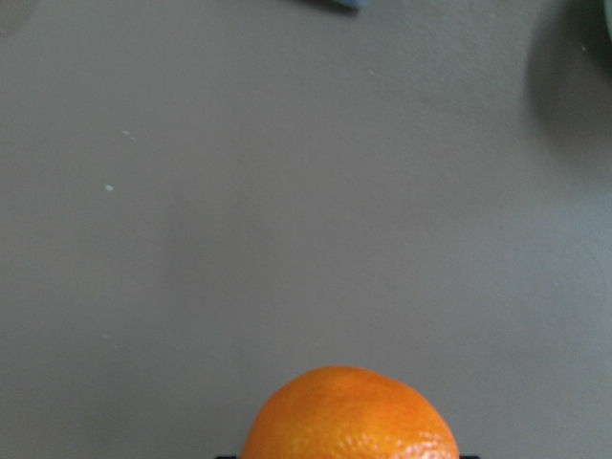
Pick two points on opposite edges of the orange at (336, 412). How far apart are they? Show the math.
Physical span ≈ 5.7 cm
Edge pixels: (259, 412), (437, 412)
Apparent span = 437 - 259 = 178 px
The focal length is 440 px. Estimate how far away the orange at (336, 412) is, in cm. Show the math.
Depth = focal length * physical span / apparent span = 440 * 5.7 / 178 = 14.1 cm
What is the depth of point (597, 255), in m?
0.206
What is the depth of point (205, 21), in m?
0.224
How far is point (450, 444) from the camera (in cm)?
13.4
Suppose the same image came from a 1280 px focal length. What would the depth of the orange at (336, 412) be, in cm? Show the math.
Depth = focal length * physical span / apparent span = 1280 * 5.7 / 178 = 41.0 cm
